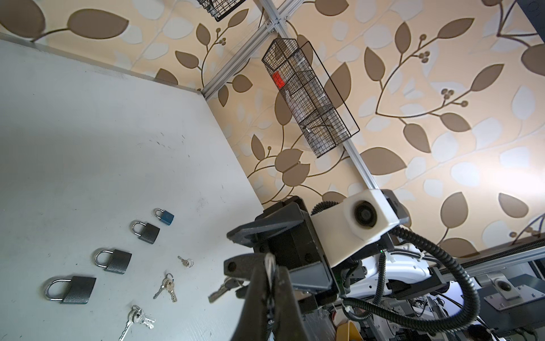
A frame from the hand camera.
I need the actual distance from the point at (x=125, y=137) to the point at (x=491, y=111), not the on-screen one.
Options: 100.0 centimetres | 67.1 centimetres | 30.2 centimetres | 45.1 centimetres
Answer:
100.0 centimetres
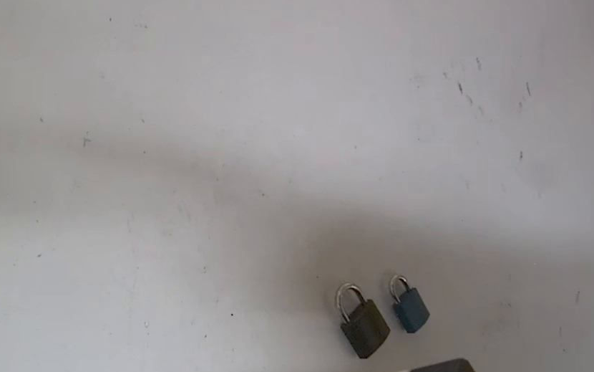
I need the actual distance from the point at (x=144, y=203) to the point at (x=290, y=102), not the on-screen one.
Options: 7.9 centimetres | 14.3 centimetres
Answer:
14.3 centimetres
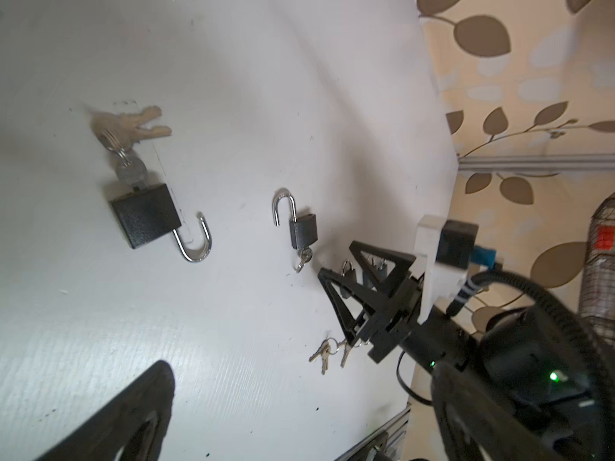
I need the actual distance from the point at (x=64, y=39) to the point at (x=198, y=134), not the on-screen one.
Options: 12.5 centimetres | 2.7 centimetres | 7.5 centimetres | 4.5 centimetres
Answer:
7.5 centimetres
